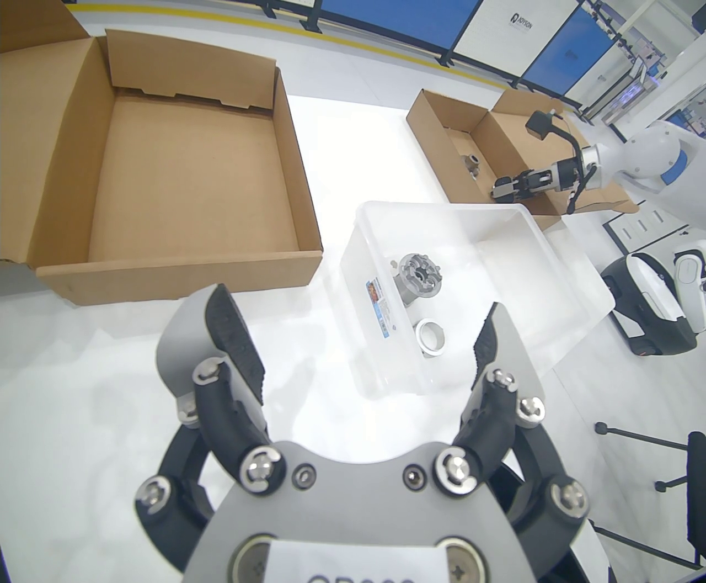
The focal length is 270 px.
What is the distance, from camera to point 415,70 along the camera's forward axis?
1723mm

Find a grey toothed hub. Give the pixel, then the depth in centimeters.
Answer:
(418, 274), 30.8 centimeters

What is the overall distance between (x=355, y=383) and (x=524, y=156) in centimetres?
57.4

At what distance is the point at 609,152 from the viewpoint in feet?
1.235

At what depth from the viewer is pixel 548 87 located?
2.508m

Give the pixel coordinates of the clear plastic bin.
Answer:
[557,276]

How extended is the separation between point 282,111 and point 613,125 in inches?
187.23

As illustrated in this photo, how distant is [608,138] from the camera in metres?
2.919

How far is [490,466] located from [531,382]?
3.6 cm

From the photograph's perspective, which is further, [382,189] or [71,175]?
[382,189]

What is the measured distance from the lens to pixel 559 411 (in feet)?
3.520

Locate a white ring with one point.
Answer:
(431, 336)

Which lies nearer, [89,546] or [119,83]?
[89,546]

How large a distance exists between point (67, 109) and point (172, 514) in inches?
13.61

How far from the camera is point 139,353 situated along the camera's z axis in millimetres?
232

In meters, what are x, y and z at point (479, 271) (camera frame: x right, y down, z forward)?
(0.225, -0.037, 0.438)

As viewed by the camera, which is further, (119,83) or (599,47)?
(599,47)

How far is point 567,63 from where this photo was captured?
7.493ft

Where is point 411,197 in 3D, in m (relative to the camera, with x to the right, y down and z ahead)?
(0.112, -0.162, 0.445)

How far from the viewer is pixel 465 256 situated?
0.440 meters
